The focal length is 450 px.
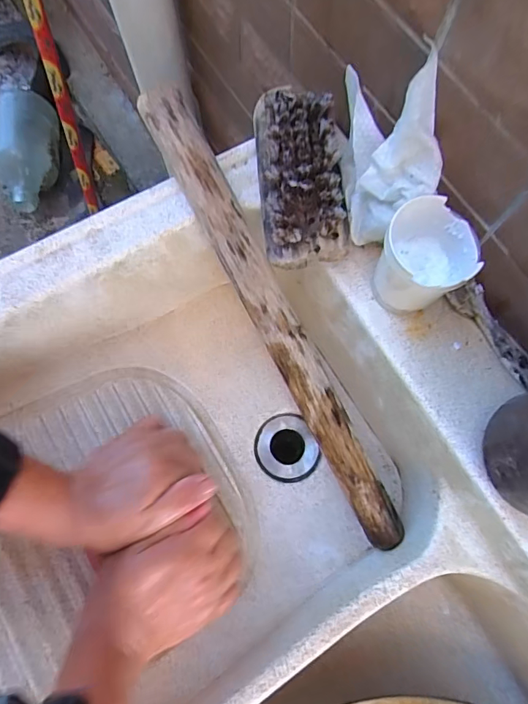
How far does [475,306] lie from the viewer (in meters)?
0.331

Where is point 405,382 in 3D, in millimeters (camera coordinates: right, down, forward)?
(104, 22, 330)

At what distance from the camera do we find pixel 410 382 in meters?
0.328

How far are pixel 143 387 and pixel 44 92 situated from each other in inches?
49.18

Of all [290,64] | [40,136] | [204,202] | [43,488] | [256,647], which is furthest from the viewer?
[40,136]

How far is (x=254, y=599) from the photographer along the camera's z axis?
0.384 m

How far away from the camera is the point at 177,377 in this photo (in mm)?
445

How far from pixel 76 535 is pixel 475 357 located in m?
0.313

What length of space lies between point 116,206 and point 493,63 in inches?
10.62

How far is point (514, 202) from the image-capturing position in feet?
0.890

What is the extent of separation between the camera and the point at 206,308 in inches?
18.36

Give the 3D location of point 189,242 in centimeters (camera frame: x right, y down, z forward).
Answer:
(-6.3, -9.3, 38.1)

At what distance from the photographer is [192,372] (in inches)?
17.65

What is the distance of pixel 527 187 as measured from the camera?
0.258 metres

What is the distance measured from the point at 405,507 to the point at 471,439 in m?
0.122

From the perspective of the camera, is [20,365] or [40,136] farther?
[40,136]

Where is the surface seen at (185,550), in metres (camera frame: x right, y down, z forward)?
(-0.056, 0.142, 0.320)

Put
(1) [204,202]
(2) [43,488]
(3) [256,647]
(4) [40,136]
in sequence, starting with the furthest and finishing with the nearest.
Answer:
(4) [40,136] > (3) [256,647] > (1) [204,202] > (2) [43,488]

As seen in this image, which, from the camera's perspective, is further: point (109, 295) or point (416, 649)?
point (416, 649)

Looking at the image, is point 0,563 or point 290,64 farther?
point 290,64

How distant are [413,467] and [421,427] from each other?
63 millimetres

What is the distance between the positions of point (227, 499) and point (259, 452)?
0.173 ft

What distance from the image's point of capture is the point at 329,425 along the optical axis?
1.181 ft
